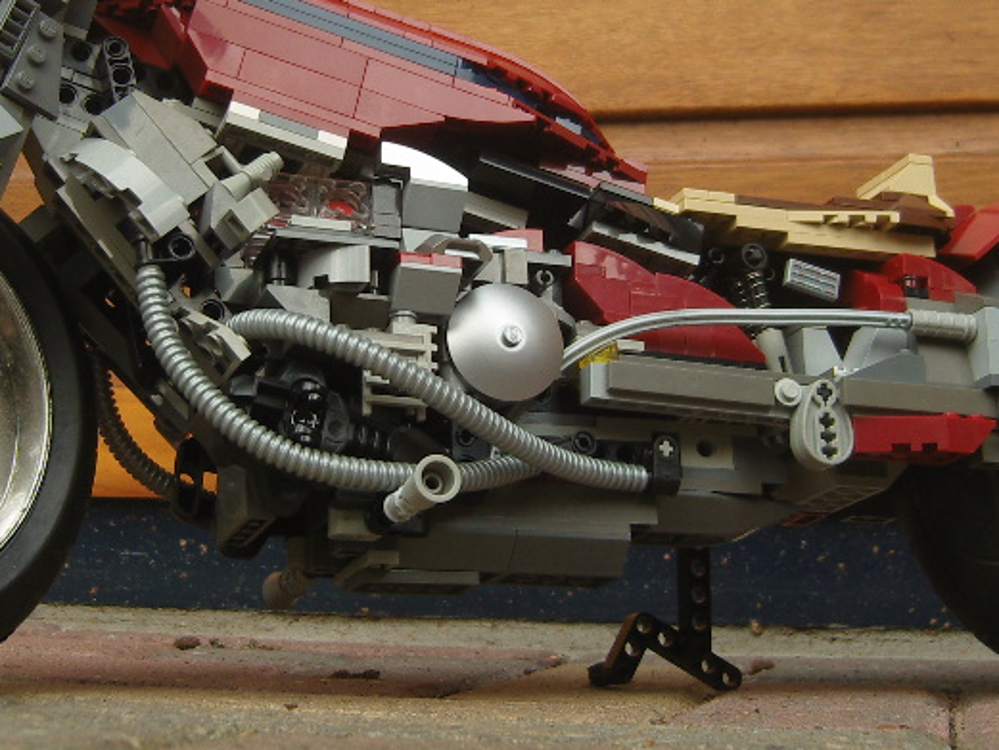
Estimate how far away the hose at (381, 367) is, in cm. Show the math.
Endpoints: (142, 320), (646, 490)
Real size ≈ 13.9 cm
Size in the image = √((646 − 142)² + (490 − 320)²) = 532 px
Focal length ≈ 1930 px
Depth = focal length × real size ÷ size in the image = 1930 × 13.9 ÷ 532 = 50.4 cm
